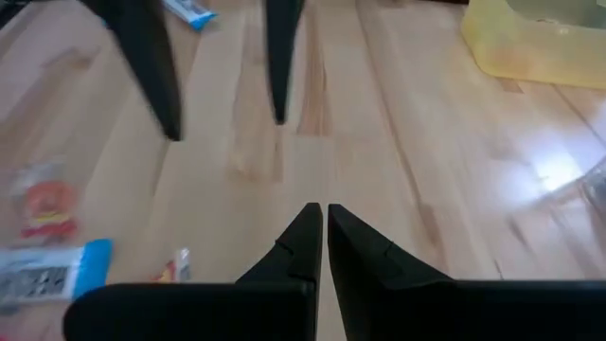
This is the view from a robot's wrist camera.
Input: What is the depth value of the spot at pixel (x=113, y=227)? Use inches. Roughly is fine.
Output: 8 in.
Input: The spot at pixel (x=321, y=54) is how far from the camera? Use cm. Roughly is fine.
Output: 33 cm.
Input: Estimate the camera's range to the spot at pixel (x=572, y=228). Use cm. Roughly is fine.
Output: 23 cm.
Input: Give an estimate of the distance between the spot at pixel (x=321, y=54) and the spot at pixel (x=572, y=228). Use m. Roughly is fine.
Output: 0.27 m.
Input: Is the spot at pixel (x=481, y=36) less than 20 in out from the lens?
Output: Yes.
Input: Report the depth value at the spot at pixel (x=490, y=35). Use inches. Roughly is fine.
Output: 13 in.
